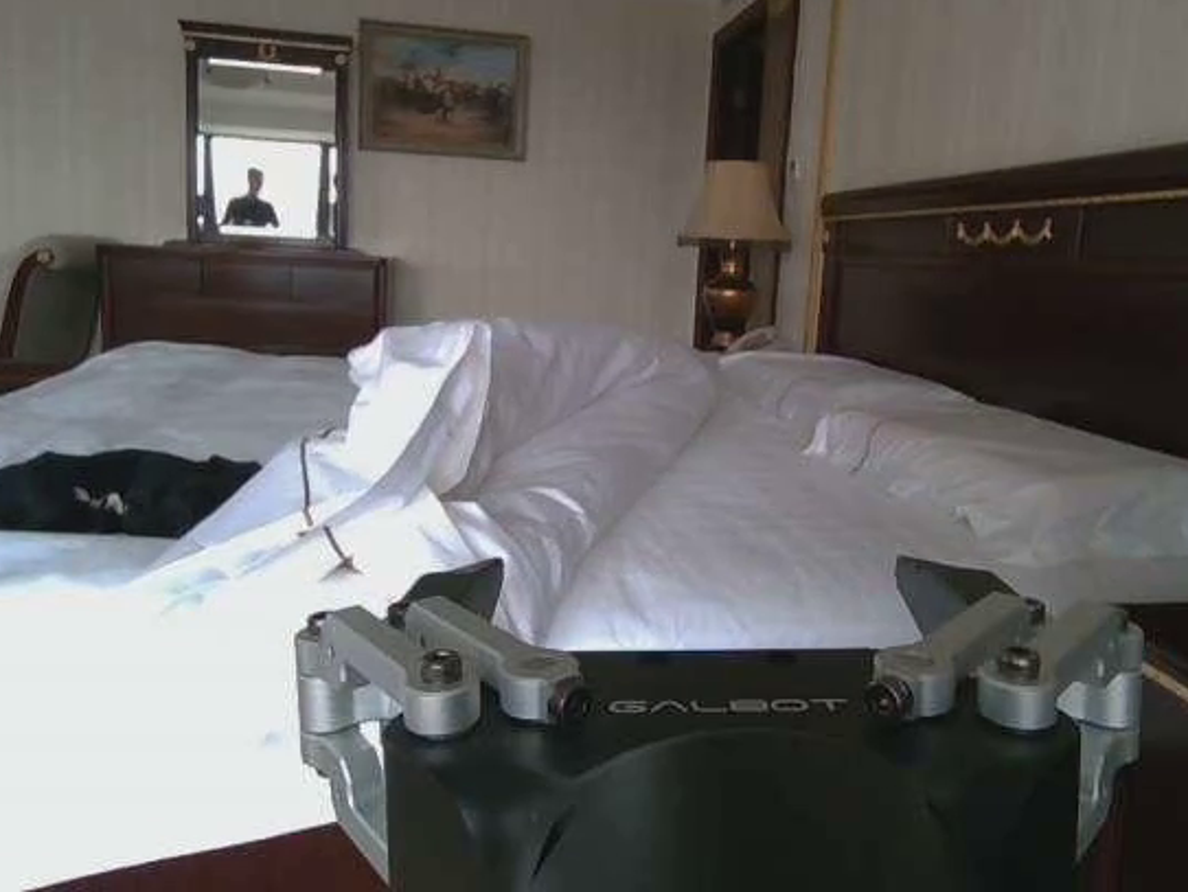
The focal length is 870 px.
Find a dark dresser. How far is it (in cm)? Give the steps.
Location: (279, 301)
Edges: (102, 294), (384, 304)
Size in pixels = sqrt((384 - 102)**2 + (304 - 294)**2) = 282 px
True size ~ 113.7 cm
Depth = focal length * true size / size in pixels = 870 * 113.7 / 282 = 350.8 cm
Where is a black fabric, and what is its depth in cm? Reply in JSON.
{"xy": [121, 492], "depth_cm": 103.3}
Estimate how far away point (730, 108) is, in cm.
431.8
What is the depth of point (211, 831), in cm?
77.5
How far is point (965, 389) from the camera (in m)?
2.109
